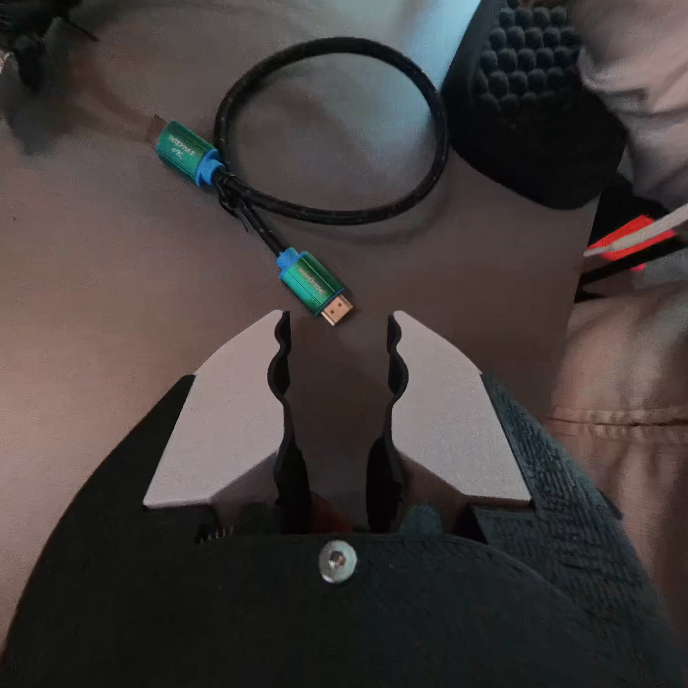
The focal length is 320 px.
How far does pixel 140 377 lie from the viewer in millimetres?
140

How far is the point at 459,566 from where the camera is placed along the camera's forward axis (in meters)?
0.049

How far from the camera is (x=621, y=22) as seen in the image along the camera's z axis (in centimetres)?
17.0

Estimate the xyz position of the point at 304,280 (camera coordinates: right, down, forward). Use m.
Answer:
(-0.019, -0.030, 0.154)

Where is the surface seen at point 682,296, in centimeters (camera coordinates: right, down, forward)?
(19.5, -2.7, 18.9)

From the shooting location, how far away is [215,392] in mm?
86

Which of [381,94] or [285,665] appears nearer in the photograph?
[285,665]

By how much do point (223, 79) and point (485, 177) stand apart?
0.164m

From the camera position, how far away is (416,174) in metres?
0.193

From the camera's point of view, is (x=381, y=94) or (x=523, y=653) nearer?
(x=523, y=653)

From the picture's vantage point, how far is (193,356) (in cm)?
14.6

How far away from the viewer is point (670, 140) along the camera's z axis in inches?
7.95

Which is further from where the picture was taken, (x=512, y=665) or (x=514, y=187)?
(x=514, y=187)

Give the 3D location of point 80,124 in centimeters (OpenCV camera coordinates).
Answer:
(-12.9, -10.7, 15.4)

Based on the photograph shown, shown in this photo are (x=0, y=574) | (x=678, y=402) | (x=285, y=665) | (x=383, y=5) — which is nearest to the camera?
(x=285, y=665)

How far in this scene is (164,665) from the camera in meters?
0.040

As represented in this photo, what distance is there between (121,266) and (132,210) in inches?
1.13

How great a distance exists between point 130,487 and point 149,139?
17.3cm

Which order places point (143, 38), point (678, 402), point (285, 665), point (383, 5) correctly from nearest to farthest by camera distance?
point (285, 665), point (678, 402), point (143, 38), point (383, 5)

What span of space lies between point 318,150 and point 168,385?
0.486 ft

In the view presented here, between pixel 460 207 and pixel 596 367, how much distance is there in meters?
0.121

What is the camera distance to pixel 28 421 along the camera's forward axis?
5.02 inches

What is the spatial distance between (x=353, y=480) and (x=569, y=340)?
0.171 m
